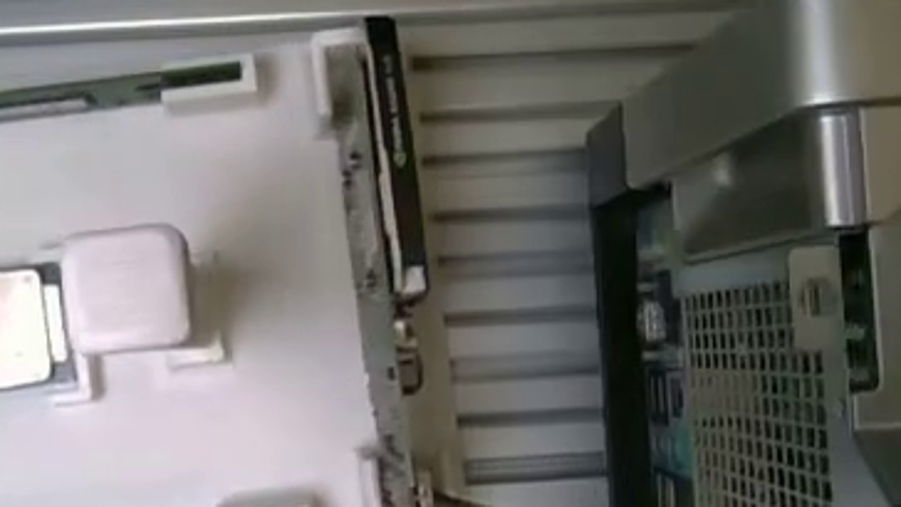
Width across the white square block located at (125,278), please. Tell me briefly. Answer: roughly 29 mm
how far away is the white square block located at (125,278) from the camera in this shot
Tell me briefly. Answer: 230 mm or so.
